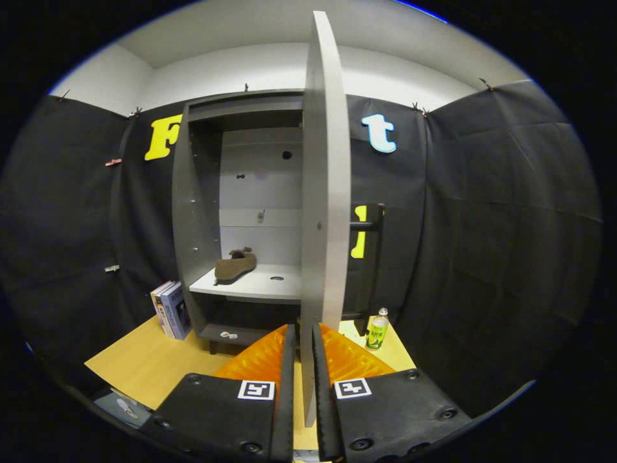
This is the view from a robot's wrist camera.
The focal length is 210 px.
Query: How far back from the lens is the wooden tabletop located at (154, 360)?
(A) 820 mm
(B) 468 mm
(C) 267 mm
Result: B
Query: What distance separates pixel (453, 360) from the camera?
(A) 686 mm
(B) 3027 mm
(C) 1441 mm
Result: A
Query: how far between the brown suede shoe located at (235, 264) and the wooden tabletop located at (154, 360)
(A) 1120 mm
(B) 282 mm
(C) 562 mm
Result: C
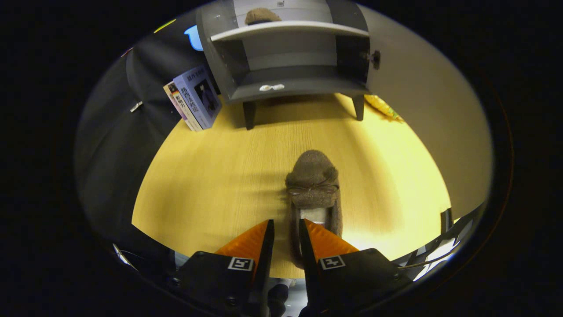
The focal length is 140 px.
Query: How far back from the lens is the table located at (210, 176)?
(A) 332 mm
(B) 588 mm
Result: A
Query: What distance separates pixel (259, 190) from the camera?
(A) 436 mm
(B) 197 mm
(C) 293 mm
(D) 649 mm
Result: C
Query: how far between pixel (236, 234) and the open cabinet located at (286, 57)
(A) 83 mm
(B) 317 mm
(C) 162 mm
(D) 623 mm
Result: D
